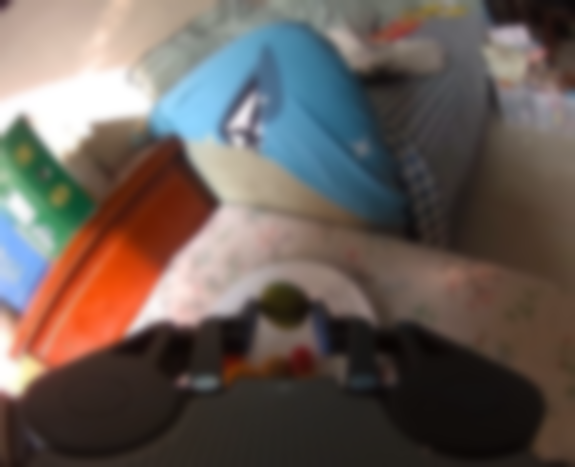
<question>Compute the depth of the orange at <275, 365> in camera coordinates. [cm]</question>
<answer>20.0 centimetres</answer>
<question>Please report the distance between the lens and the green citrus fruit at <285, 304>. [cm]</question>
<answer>13.6 centimetres</answer>
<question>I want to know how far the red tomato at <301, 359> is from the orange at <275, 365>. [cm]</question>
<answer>2.2 centimetres</answer>
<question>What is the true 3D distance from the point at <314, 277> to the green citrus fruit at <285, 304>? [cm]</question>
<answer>12.0 centimetres</answer>
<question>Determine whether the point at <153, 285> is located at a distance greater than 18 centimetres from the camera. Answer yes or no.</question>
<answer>yes</answer>
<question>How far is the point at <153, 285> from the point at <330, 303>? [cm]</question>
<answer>32.8 centimetres</answer>
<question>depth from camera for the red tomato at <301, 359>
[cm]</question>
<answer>19.8 centimetres</answer>
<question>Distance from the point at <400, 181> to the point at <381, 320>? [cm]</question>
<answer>14.9 centimetres</answer>
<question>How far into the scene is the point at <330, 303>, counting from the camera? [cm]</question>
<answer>22.8 centimetres</answer>
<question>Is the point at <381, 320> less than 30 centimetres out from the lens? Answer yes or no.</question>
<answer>yes</answer>
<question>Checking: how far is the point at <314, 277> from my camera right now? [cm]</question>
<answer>25.3 centimetres</answer>
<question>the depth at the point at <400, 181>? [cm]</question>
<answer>26.2 centimetres</answer>
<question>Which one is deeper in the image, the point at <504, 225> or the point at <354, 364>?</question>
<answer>the point at <504, 225></answer>
